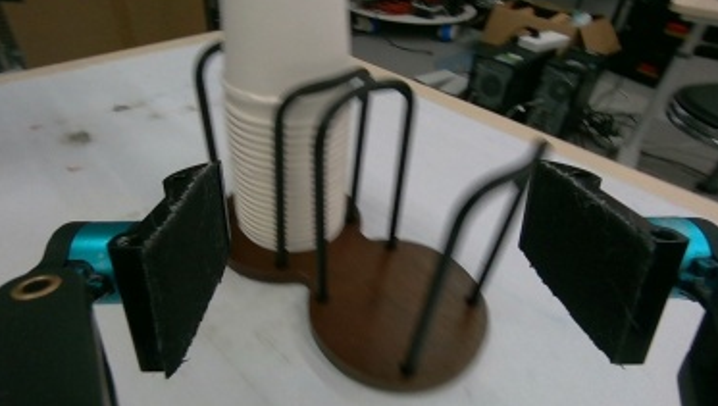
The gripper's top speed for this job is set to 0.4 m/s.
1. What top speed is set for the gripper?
0.4 m/s
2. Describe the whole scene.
A gripper with two black pads reaches towards a brown wooden stand with black wire loops on a white table. One side of the stand holds a stack of pale cups and the other side is empty. Behind the table is a cluttered room with boxes, cables and dark equipment on the floor.
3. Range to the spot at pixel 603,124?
~184.0 centimetres
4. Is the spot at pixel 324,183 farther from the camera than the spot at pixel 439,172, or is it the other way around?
The spot at pixel 439,172
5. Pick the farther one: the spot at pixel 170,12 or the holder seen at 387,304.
The spot at pixel 170,12
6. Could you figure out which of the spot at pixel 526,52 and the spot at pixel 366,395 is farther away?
The spot at pixel 526,52
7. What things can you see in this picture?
A brown wooden stand with black wire loops, a stack of pale paper cups, two black gripper jaws, a white tabletop, and some boxes and electronics in the background.
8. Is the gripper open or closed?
Open
